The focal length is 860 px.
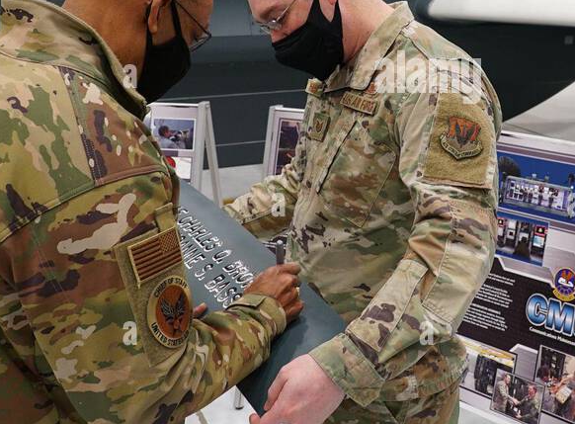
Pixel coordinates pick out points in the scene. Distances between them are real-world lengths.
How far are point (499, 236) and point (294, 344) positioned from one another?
1.93 meters

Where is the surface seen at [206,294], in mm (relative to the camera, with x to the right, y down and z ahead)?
(-168, 175, 1945)

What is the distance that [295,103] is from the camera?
520 centimetres

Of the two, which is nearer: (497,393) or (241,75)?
(497,393)

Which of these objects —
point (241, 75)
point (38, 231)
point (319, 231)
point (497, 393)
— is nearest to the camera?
point (38, 231)

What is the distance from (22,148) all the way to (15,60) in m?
0.19

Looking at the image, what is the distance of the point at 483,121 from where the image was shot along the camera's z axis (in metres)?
1.87

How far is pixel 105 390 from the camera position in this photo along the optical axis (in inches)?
57.9

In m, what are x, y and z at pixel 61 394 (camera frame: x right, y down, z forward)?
(-0.38, 0.31, 1.62)

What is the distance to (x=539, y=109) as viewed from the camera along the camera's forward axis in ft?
34.0

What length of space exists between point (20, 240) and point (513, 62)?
4.57 m

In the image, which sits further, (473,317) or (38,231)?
(473,317)

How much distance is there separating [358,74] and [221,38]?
109 inches

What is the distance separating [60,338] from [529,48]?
4.62m

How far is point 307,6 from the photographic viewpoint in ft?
6.70

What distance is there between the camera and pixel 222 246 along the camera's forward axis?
2145mm

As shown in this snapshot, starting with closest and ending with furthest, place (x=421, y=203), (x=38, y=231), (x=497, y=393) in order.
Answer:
(x=38, y=231)
(x=421, y=203)
(x=497, y=393)

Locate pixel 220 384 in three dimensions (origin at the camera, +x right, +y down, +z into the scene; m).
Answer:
(-0.11, 0.30, 1.60)

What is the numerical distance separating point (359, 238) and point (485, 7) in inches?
115

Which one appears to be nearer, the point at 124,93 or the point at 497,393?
the point at 124,93

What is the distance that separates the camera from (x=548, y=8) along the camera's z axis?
4.22m

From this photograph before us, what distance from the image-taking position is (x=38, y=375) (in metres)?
1.60

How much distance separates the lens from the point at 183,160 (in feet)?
15.1
